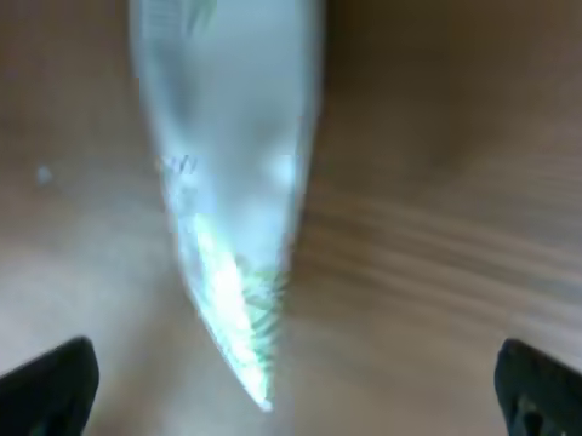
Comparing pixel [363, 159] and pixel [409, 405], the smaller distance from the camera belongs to pixel [363, 159].
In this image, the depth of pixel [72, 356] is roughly 8.6cm.
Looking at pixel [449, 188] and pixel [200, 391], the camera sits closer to pixel [449, 188].
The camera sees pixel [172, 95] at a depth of 17.2cm.
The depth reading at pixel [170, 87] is 17.1cm.
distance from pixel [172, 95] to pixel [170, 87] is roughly 0.3cm
